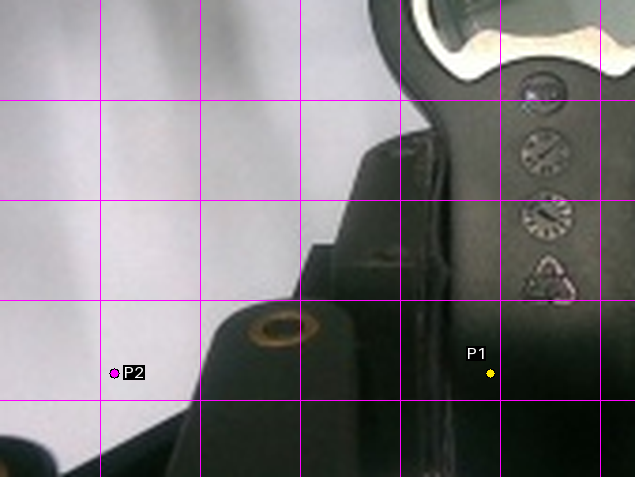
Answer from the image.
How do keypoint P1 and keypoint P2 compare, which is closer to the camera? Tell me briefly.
Of keypoint P1 and keypoint P2, nearest the camera position is keypoint P1.
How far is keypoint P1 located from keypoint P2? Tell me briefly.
The Euclidean distance from keypoint P1 to keypoint P2 measures 14.6 cm.
